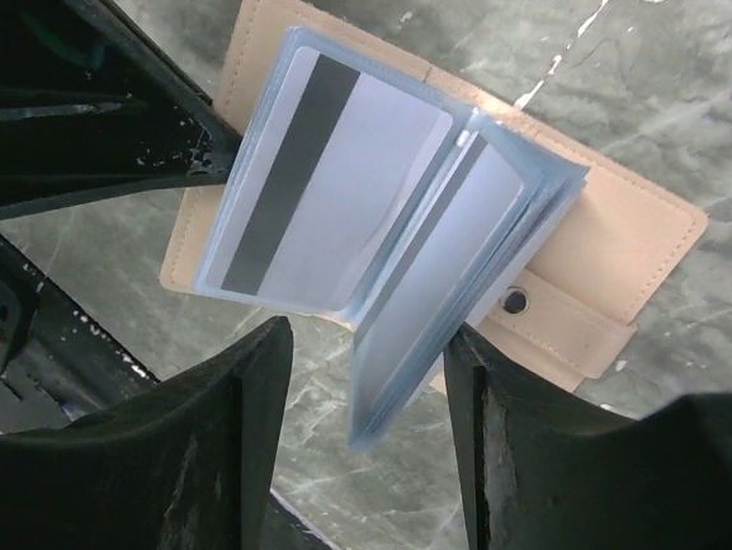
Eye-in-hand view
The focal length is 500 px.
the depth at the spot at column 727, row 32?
13.3cm.
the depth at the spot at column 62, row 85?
11.6cm.
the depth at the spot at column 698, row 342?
15.9cm.
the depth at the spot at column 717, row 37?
13.4cm.
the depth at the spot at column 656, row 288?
15.9cm.
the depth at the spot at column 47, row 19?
10.7cm.
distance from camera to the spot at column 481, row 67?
15.9cm.
